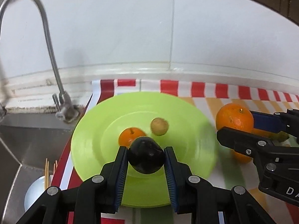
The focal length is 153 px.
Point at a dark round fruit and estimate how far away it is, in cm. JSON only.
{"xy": [146, 158], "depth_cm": 10.8}
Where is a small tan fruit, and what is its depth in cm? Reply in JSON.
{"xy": [159, 126], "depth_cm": 22.9}
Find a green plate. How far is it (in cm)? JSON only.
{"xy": [187, 117], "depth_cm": 26.1}
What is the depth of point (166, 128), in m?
0.233
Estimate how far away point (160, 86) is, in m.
0.340
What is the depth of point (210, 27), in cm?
27.4
